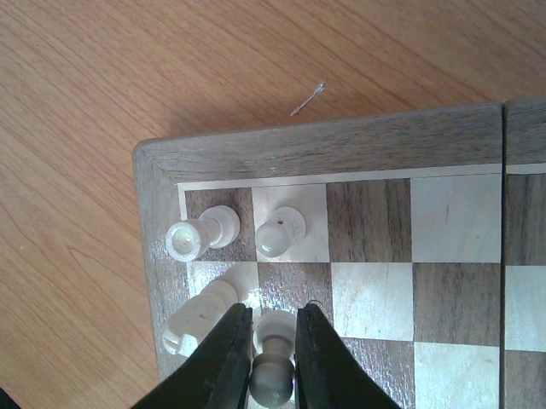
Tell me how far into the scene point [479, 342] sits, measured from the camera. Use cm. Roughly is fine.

12 centimetres.

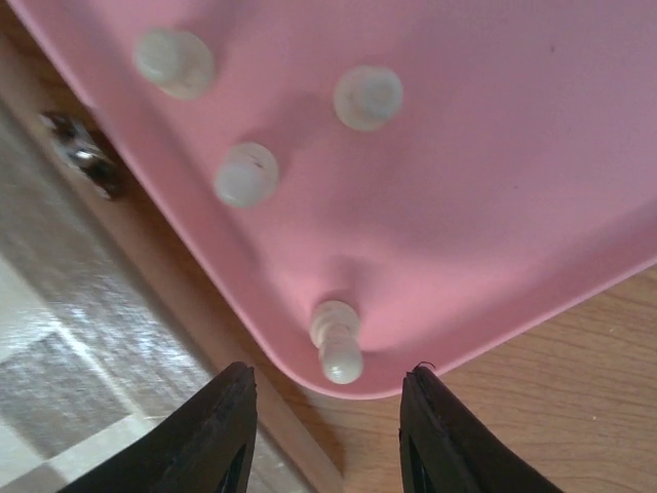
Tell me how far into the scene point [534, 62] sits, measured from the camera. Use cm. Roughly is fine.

11 centimetres.

